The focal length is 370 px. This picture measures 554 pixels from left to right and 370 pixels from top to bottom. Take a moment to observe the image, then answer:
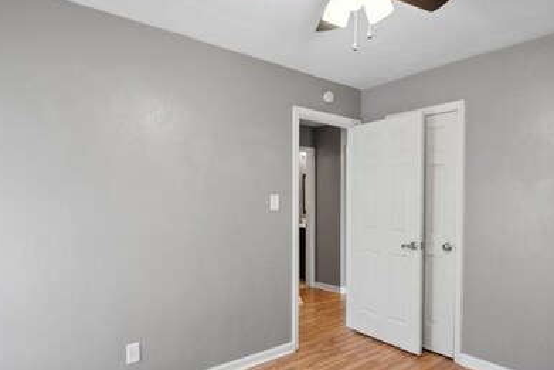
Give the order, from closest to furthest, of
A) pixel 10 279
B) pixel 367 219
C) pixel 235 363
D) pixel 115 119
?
1. pixel 10 279
2. pixel 115 119
3. pixel 235 363
4. pixel 367 219

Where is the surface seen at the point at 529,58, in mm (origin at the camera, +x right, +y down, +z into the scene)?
(1817, -902, 2661)

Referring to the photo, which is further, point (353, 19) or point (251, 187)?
point (251, 187)

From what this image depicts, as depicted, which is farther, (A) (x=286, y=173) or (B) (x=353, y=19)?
(A) (x=286, y=173)

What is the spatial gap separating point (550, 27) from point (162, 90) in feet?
8.69

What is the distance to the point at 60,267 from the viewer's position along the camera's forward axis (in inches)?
85.1

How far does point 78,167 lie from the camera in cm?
224

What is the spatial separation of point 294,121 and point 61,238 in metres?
1.99

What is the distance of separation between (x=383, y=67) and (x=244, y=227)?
183 centimetres

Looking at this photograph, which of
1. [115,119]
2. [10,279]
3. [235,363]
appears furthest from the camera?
[235,363]

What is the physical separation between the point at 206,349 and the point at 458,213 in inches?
88.4

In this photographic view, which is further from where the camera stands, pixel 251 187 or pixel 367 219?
pixel 367 219

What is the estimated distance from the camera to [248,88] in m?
3.02

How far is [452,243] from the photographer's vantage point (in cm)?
305

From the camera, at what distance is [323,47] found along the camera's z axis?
2.86 metres

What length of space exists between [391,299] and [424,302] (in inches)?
11.1

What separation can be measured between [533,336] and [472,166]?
4.28 ft

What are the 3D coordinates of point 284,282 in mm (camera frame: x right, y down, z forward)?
(66, 846, 3172)

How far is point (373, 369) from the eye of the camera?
2866mm

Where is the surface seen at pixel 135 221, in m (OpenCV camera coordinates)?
(-0.92, 0.24, 2.44)

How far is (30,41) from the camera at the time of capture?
2125 millimetres

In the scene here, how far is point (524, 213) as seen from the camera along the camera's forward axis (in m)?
2.64

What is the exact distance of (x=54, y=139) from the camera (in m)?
2.17
